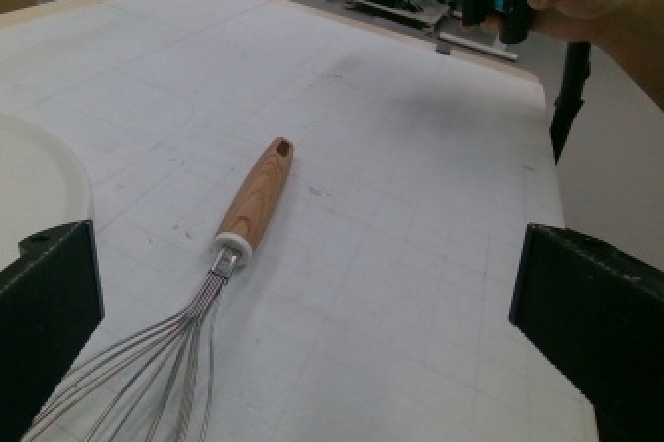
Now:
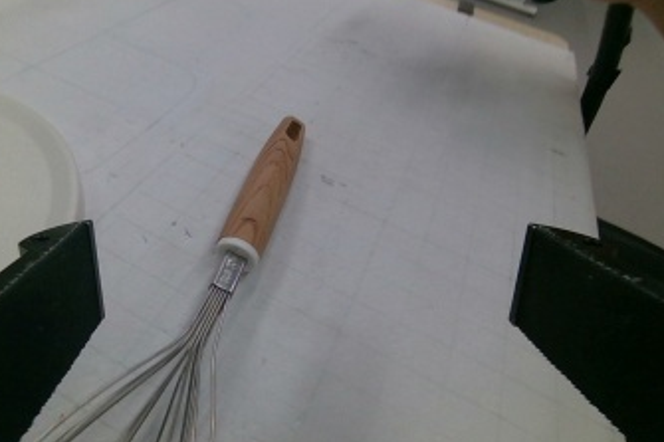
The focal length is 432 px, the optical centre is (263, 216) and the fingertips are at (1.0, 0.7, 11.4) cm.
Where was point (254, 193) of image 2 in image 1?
[247, 197]
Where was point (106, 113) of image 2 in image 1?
[114, 137]
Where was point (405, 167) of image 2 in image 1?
[387, 181]
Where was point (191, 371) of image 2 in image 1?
[190, 345]
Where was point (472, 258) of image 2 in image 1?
[449, 257]
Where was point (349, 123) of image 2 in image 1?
[335, 144]
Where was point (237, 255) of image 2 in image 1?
[232, 249]
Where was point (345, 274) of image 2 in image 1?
[332, 269]
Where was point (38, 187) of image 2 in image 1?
[54, 196]
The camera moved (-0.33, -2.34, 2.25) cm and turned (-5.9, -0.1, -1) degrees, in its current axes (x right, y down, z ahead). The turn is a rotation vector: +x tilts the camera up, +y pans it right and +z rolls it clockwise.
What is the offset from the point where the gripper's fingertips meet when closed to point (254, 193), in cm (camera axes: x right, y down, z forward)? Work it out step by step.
Same point in image 1: (247, 197)
Lens distortion: small
With the camera's turn undone = (247, 197) rotated by (5.9, 0.1, 1) degrees = (248, 152)
Disparity in y = 152 - 193 = -41 px
Pixels from centre = 152 - 216 = -64 px
Depth = (focal length * move down - pixels from centre * move ahead) / disparity = (432 * (-2.34) - (-64) * 2.25) / (-41) = (-1010.88 - (-144)) / (-41) = -866.88 / (-41) = 21.1 cm
Right of the camera = (x - centre x) * depth / focal length = (254 - 263) * 21.1 / 432 = -0.4 cm
Down from the camera = (y - centre y) * depth / focal length = (193 - 216) * 21.1 / 432 = -1.1 cm
Offset = (right, down, depth) - fingertips = (-0.4, -1.1, 21.1) - (1.0, 0.7, 11.4) = (-1.4, -1.8, 9.7) cm
Between the fingers? no
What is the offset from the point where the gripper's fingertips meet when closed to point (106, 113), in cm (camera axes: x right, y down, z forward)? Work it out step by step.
Same point in image 1: (114, 137)
Lens distortion: small
With the camera's turn undone = (114, 137) rotated by (5.9, 0.1, 1) degrees = (113, 87)
Disparity in y = 87 - 113 = -26 px
Pixels from centre = 87 - 216 = -129 px
Depth = (focal length * move down - pixels from centre * move ahead) / disparity = (432 * (-2.34) - (-129) * 2.25) / (-26) = (-1010.88 - (-290.25)) / (-26) = -720.63 / (-26) = 27.7 cm
Right of the camera = (x - centre x) * depth / focal length = (106 - 263) * 27.7 / 432 = -10.1 cm
Down from the camera = (y - centre y) * depth / focal length = (113 - 216) * 27.7 / 432 = -6.6 cm
Offset = (right, down, depth) - fingertips = (-10.1, -6.6, 27.7) - (1.0, 0.7, 11.4) = (-11.1, -7.3, 16.3) cm
Between the fingers? no
